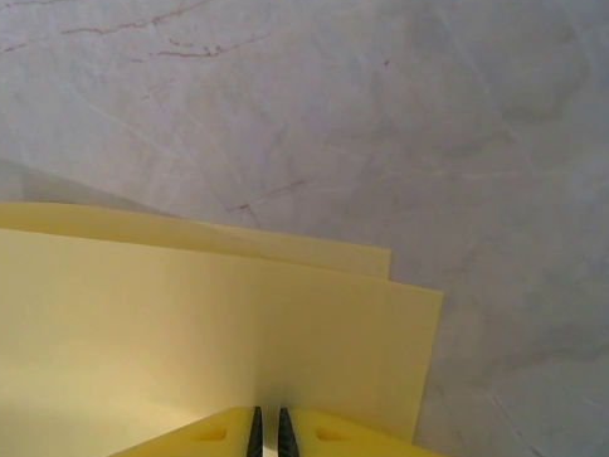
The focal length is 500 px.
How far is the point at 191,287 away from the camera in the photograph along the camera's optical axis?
86 millimetres

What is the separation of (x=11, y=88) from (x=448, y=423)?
96 mm

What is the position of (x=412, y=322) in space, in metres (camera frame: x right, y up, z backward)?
(0.016, -0.014, -0.075)

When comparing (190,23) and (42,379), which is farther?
(42,379)

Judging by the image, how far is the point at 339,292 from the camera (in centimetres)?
7.6

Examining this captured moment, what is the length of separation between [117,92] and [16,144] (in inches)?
1.08

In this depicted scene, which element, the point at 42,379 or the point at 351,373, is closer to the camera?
the point at 351,373

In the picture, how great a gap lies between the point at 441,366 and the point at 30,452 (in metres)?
0.109

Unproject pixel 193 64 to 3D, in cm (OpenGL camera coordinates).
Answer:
(-1.7, 2.5, -7.4)

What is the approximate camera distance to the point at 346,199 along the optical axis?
0.241 ft

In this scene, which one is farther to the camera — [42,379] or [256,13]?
[42,379]

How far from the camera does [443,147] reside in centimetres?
6.7

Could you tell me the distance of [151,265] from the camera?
87 millimetres

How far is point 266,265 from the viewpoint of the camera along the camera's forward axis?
0.258ft

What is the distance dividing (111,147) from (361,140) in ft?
0.144

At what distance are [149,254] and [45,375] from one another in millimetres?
48

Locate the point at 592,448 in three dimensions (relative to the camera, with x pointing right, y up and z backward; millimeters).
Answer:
(42, -32, -73)

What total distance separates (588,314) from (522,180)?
0.066 ft

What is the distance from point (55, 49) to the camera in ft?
0.266

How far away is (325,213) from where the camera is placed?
0.075 metres

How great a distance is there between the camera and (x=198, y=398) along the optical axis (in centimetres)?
9.5
